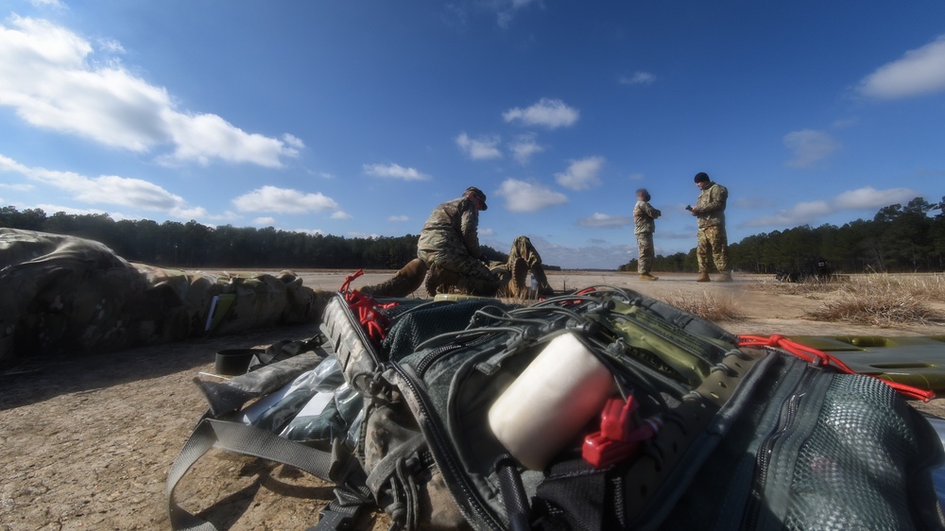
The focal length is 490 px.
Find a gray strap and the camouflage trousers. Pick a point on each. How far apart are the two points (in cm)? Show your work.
Gray strap: pixel (236, 445), depth ≈ 62.8 cm
Camouflage trousers: pixel (464, 270), depth ≈ 272.9 cm
Offset across the image ≈ 32.9 cm
Depth offset = 272.9 - 62.8 = 210.1 cm
Straight-line distance = √(offset across the image² + depth offset²) = √(32.9² + 210.1²) = 212.7 cm
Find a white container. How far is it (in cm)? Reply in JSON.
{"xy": [551, 402], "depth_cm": 44.3}
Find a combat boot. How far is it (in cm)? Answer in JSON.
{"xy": [400, 282], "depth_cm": 250.3}
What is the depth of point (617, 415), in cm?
41.1
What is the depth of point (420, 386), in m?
0.52
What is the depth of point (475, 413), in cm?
49.1
